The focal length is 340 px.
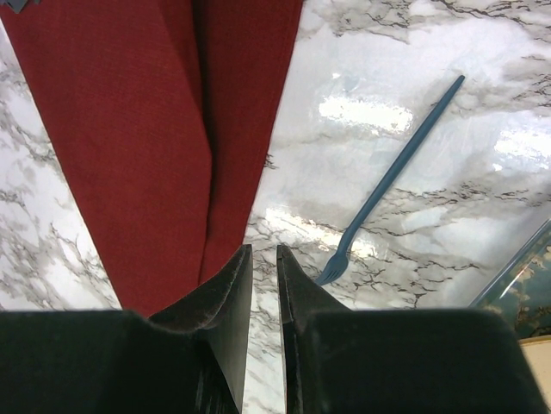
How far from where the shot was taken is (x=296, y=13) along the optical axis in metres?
0.229

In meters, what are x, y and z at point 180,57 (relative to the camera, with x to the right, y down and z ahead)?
(-0.081, -0.125, 0.278)

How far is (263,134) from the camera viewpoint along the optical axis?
0.849ft

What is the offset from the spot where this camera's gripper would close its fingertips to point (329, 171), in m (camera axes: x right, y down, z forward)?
(0.042, -0.046, 0.090)

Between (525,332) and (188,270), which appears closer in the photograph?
(525,332)

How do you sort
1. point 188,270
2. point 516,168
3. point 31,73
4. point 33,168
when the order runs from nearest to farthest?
point 516,168, point 188,270, point 31,73, point 33,168

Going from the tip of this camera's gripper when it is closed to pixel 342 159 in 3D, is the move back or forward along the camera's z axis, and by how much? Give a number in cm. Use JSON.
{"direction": "forward", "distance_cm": 8.4}

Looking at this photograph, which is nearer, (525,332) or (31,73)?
(525,332)

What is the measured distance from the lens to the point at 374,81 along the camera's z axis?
21.4 centimetres

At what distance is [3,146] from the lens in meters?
0.453

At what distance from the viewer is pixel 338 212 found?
0.794 ft

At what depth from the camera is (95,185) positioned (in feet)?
1.203

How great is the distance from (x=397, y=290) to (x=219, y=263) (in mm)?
154

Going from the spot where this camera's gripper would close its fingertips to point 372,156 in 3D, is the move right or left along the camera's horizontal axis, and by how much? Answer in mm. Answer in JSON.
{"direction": "right", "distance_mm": 69}

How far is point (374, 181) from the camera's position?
226 millimetres

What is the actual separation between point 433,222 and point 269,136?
0.130 meters

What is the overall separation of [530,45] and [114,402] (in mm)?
230

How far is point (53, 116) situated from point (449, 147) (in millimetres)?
400

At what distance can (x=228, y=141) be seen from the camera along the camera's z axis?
0.903 ft

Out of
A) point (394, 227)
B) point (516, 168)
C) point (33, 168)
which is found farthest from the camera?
point (33, 168)

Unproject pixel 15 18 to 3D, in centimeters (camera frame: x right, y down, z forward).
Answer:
(-28.5, -20.7, 36.4)

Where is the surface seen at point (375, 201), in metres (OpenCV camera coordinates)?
(0.065, -0.005, 0.226)

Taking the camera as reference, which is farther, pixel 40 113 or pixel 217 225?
pixel 40 113

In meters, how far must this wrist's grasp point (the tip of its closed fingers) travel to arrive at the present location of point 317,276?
0.121

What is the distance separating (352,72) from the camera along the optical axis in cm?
22.0

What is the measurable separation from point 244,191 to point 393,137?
4.82 inches

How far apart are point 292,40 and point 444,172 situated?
0.135 meters
